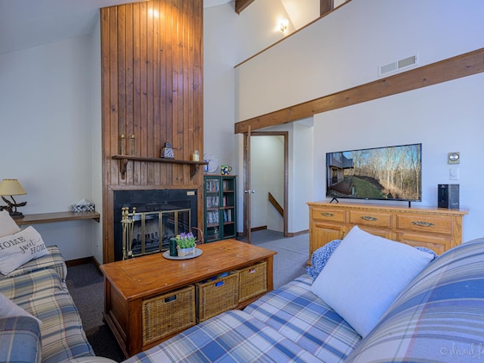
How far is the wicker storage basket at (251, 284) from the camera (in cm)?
200.4
